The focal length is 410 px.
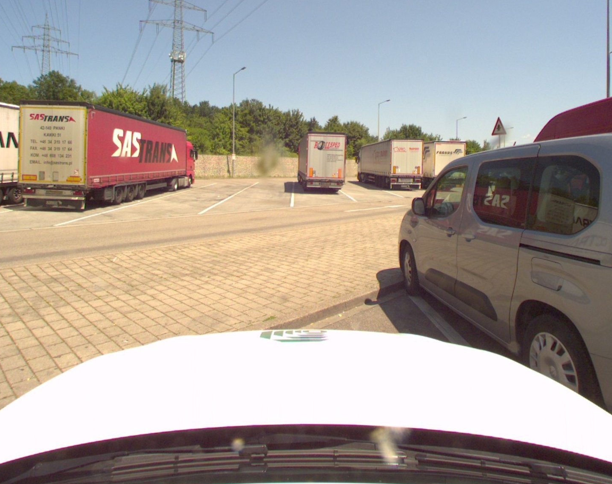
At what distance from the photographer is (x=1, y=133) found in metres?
15.2

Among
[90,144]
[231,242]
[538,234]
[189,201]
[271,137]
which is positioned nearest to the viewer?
[538,234]

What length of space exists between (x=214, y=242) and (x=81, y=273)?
2761 mm

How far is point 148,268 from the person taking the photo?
6088 mm

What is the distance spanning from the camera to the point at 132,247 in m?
8.25

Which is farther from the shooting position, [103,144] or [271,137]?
[271,137]

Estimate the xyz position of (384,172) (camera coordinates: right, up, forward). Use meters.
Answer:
(6.36, 5.64, 33.60)

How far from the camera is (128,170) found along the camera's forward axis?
59.9 ft

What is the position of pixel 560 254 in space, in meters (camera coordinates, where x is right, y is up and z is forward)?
(1.50, -0.06, 2.56)

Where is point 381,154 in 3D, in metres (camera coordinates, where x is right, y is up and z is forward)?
(6.39, 7.46, 34.96)

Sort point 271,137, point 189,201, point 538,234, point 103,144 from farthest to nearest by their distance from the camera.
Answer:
point 271,137
point 189,201
point 103,144
point 538,234

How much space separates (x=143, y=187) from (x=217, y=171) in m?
26.4

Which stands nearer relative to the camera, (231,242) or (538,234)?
(538,234)

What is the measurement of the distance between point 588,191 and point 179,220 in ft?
40.8

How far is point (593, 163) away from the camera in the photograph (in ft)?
7.71

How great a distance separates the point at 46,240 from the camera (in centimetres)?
930

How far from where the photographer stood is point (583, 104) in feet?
19.5

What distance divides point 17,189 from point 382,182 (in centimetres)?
2635

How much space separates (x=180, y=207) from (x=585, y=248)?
642 inches

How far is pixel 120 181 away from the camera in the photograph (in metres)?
17.5

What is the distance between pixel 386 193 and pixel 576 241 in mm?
26712

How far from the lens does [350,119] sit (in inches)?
2811

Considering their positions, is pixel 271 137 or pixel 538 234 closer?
pixel 538 234
